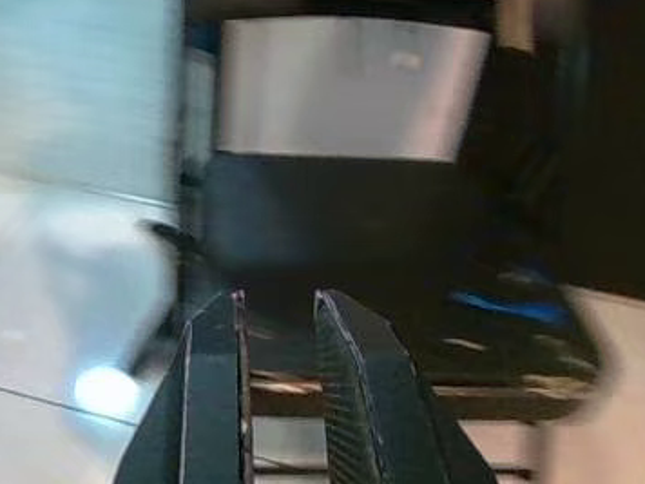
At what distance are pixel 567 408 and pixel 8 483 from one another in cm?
61.6

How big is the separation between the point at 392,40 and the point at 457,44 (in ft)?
0.261

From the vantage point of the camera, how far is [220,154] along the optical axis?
31.27 inches

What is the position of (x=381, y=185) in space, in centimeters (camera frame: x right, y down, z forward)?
(6.0, -5.9, 78.7)

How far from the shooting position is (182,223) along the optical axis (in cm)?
72.3

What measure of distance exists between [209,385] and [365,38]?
90.4 cm

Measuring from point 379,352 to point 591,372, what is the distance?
58.6 centimetres

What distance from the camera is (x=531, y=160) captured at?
32.23 inches

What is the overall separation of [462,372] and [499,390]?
0.032 metres

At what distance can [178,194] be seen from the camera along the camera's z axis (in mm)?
750

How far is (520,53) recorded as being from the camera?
821 mm

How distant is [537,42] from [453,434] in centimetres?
74.8

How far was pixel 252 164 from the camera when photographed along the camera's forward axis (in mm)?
788

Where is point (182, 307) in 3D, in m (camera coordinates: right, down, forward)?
(-0.124, 0.057, 0.640)

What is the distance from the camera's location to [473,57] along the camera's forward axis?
94.4 cm

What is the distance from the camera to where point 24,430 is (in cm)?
88.3

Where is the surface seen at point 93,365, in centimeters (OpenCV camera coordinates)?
(-31.3, 16.9, 98.1)

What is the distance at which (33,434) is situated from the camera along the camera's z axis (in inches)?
34.71
